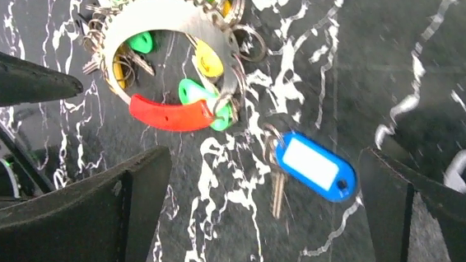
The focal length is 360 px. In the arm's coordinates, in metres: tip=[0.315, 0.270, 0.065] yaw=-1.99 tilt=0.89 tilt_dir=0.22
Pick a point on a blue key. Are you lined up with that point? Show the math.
Blue key: pixel (305, 161)
Where the gripper would land if lowered straight down: (321, 129)
Gap right in the picture ≈ -0.007 m
Gap up in the picture ≈ -0.017 m
Picture right, in the arm's axes = (cos(yaw), sin(yaw)) = (cos(-1.99), sin(-1.99)) = (-0.407, -0.913)
Picture up, in the arm's axes = (-sin(yaw), cos(yaw)) = (0.913, -0.407)
Move = gap right × picture right + gap up × picture up = -0.007 × (-0.407, -0.913) + (-0.017) × (0.913, -0.407) = (-0.013, 0.013) m
Target = tip + move = (0.315, 0.270) + (-0.013, 0.013) = (0.302, 0.283) m
Length of the move = √((-0.013)² + 0.013²) = 0.018 m
Lined up (within 0.02 m)? 0.018 < 0.02, so yes
